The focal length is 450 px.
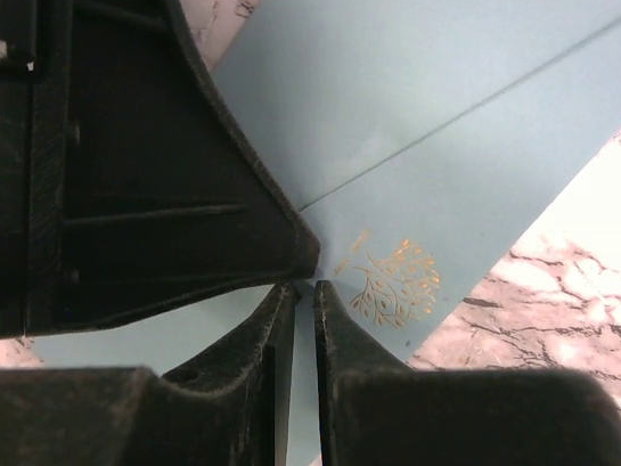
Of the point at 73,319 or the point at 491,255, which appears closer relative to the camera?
the point at 73,319

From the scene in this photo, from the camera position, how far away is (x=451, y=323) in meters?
0.149

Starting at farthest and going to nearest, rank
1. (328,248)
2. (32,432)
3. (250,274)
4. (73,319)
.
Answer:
(328,248), (250,274), (73,319), (32,432)

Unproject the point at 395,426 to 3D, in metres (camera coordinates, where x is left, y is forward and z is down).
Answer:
(-0.006, 0.031, 0.014)

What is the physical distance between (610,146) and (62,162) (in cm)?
14.6

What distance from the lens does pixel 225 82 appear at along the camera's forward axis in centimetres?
14.7

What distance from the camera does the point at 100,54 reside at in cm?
8.5

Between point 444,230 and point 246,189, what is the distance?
0.219ft

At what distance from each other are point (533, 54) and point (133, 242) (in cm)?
12.4

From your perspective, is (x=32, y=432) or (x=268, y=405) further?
(x=268, y=405)

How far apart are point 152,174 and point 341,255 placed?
0.232ft

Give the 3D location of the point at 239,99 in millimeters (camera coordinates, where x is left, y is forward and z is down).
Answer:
(23, 147, -44)

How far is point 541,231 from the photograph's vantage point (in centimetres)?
14.0

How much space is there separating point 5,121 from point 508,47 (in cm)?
13.0

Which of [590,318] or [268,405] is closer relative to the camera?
[268,405]

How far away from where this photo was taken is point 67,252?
0.094 m

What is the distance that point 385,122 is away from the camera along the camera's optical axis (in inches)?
5.55

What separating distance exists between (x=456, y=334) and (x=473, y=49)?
0.300 ft

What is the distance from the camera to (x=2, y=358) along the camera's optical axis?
0.180 m

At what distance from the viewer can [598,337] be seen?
0.469 feet

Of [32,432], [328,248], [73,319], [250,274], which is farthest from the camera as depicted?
[328,248]

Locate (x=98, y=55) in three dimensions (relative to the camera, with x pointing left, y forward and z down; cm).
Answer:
(4.0, 8.4, -3.3)

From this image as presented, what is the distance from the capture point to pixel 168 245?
10.8 centimetres
